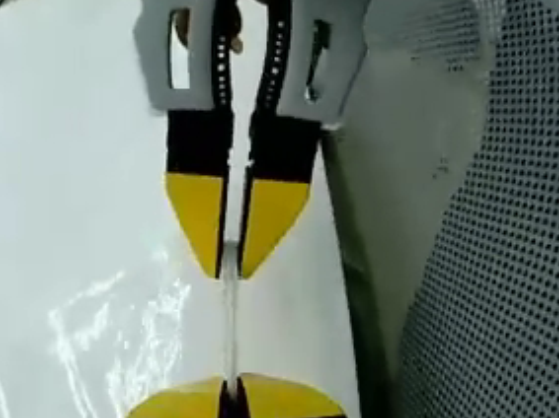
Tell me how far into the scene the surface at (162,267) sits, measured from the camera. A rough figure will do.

About 24 centimetres

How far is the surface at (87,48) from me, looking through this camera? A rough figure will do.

About 43 centimetres

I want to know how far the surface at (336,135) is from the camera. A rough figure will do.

About 28 centimetres

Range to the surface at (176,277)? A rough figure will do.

About 23 centimetres

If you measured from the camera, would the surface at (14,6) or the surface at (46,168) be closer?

The surface at (46,168)

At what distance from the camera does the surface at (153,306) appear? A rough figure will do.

About 23 centimetres

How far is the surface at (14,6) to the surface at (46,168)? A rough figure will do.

About 60 centimetres

